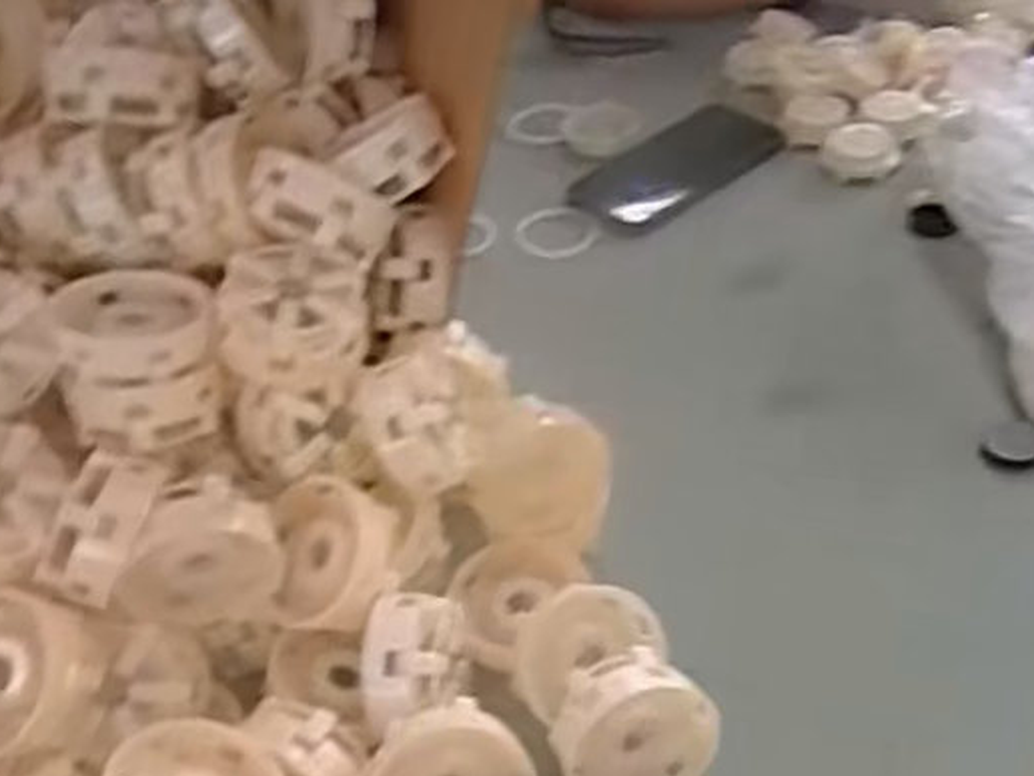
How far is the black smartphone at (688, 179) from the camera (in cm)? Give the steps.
Edges: (594, 218), (756, 118)
Actual size across the view ≈ 14.3 cm
Size in the image = sqrt((756 - 594)^2 + (218 - 118)^2) = 190 px
Focal length ≈ 1200 px
Distance from the camera = focal length * actual size / size in the image = 1200 * 14.3 / 190 = 90.3 cm
